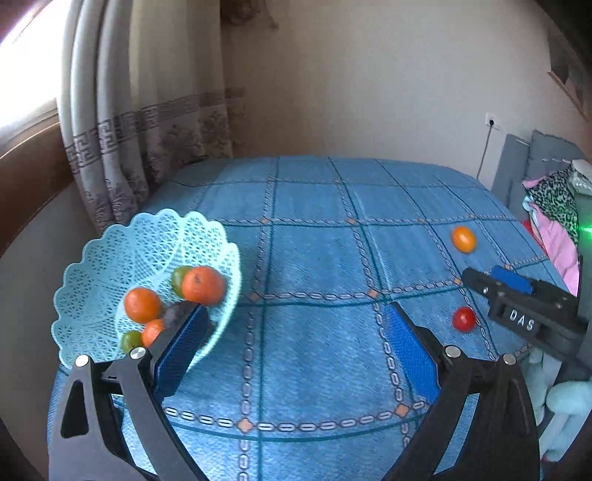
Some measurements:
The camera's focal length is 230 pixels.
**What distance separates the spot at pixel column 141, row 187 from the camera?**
Roughly 0.337 m

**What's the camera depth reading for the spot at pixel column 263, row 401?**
Roughly 0.147 m

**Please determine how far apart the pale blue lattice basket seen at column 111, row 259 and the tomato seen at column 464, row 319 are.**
Roughly 0.406 m

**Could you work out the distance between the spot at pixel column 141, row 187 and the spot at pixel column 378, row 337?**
Roughly 0.429 m

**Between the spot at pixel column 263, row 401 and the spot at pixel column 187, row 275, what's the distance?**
Roughly 0.124 m

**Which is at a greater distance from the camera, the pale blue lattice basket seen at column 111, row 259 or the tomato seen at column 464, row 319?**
The pale blue lattice basket

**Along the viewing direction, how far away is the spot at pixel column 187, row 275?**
Roughly 0.184 m

